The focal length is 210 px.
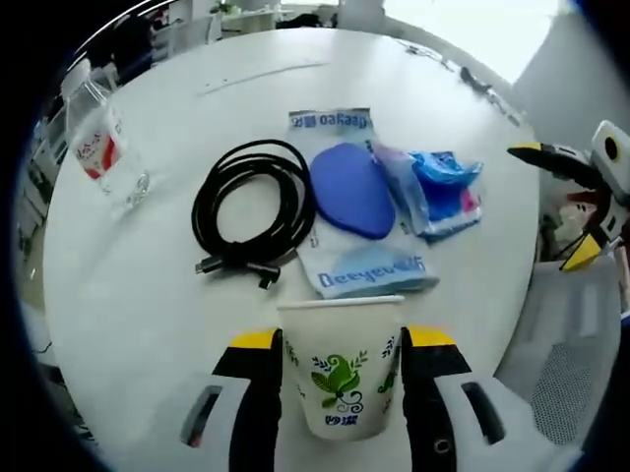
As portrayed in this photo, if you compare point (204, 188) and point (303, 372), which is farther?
point (204, 188)

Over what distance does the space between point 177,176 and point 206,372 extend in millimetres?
191

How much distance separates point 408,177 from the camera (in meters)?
0.162

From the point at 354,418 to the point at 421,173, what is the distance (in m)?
0.185

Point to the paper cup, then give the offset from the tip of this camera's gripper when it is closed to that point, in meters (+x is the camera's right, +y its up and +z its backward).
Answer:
(341, 366), offset (0.005, -0.007, 0.040)

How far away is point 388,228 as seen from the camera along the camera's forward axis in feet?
0.577

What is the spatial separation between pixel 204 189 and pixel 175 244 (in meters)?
0.055

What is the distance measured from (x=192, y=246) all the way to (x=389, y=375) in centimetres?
17.1

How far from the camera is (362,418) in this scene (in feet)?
0.256

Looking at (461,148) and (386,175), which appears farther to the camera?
(461,148)

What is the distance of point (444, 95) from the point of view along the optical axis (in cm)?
40.7

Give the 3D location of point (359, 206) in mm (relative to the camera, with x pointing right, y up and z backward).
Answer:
(21, 30, -178)

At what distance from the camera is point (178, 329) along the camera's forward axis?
117 mm

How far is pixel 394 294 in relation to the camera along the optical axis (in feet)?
0.530

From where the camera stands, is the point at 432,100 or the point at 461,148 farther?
the point at 432,100

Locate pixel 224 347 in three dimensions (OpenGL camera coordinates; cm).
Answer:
(-8.1, -7.8, -12.2)

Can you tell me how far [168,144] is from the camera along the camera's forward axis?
18.3 centimetres

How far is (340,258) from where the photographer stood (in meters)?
0.158
